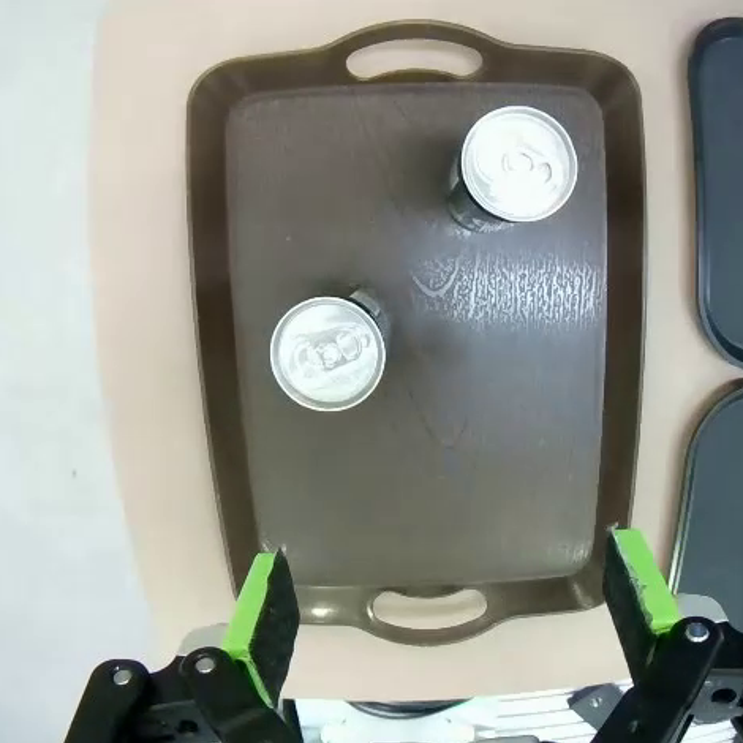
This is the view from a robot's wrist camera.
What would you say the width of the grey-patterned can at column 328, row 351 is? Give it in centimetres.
5.2 centimetres, roughly.

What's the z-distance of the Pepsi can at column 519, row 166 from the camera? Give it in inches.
I'd estimate 9.3 inches.

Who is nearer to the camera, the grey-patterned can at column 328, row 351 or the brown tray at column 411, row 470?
I'd say the grey-patterned can.

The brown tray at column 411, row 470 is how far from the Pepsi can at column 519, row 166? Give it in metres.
Approximately 0.225 metres.

